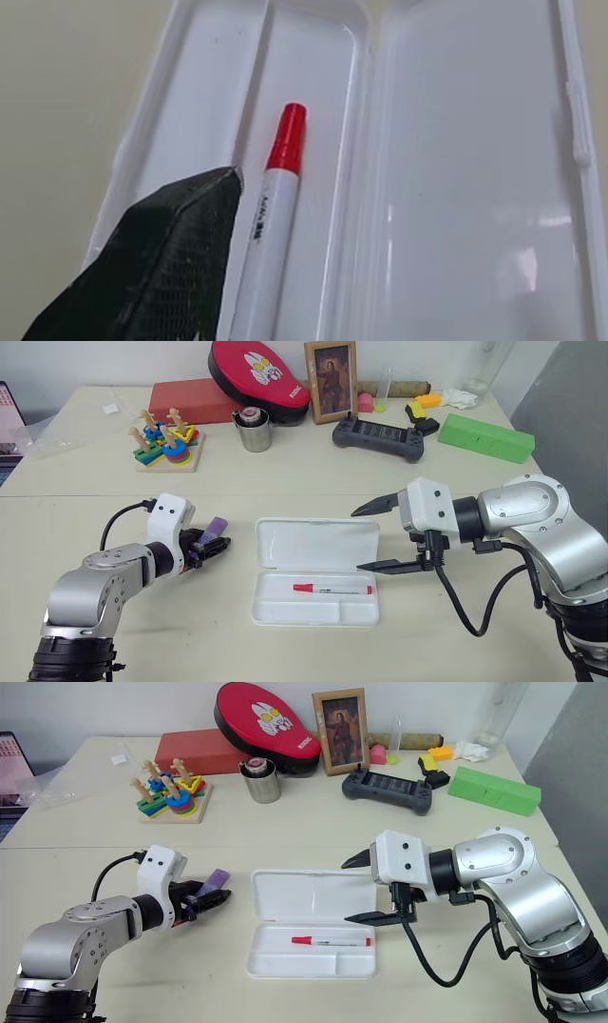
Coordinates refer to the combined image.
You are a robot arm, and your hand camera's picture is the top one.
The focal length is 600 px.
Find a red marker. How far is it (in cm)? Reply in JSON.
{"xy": [261, 303], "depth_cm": 21.0}
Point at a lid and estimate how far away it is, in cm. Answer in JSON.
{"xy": [487, 255], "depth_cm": 18.8}
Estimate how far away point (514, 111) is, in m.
0.203
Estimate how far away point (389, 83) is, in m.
0.264
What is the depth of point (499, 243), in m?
0.186
